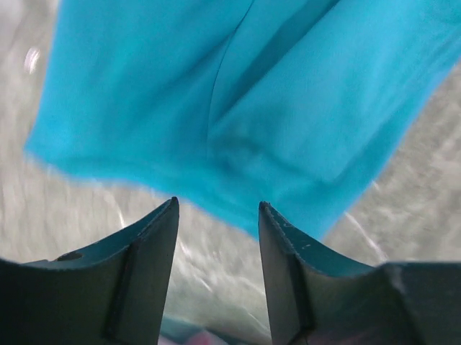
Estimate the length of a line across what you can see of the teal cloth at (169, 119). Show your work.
Real span ≈ 23.1 cm
Opposite edges: (37, 119), (413, 119)
Apparent span = 413 − 37 = 376 px
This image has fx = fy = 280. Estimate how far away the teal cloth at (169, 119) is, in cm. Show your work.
Distance = focal length × real span ÷ apparent span = 280 × 23.1 ÷ 376 = 17.2 cm
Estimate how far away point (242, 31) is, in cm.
15.3
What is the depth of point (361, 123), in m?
0.175
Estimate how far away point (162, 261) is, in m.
0.114
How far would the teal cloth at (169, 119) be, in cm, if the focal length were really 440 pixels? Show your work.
Distance = focal length × real span ÷ apparent span = 440 × 23.1 ÷ 376 = 27.0 cm
